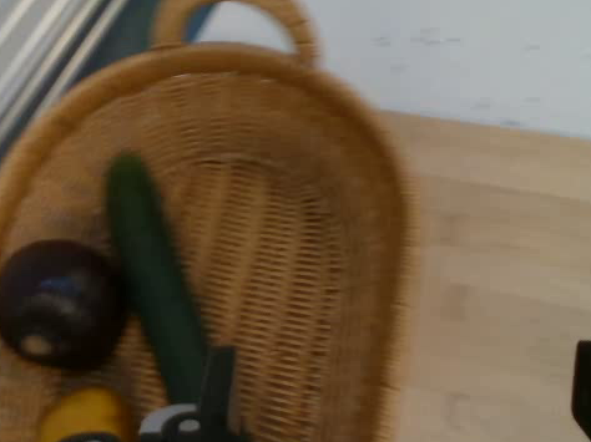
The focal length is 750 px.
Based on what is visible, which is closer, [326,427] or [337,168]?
[326,427]

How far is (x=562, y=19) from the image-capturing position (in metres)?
0.565

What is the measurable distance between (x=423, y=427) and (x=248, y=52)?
10.09 inches

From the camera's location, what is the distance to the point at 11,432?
46.0 cm

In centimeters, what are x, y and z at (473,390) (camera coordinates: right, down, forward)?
(10.5, 10.1, 45.1)

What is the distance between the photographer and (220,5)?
0.612 meters

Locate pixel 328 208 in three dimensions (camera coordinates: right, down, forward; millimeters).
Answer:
(22, -8, 505)

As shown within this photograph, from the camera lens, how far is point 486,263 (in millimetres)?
484

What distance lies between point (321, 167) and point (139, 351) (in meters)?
0.171

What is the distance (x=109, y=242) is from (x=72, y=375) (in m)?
0.093

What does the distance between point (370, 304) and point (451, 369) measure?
2.41 inches

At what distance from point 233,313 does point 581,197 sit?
0.768 ft

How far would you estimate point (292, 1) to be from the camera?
1.491 ft

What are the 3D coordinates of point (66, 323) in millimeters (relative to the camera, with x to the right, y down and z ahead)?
(-132, 59, 431)

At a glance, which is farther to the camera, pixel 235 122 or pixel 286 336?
pixel 235 122

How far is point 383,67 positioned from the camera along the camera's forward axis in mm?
570

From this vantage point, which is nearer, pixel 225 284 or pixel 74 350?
pixel 74 350

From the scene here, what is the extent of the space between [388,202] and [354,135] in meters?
0.049

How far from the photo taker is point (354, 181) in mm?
494

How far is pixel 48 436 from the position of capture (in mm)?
413

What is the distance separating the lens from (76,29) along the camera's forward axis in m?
0.661
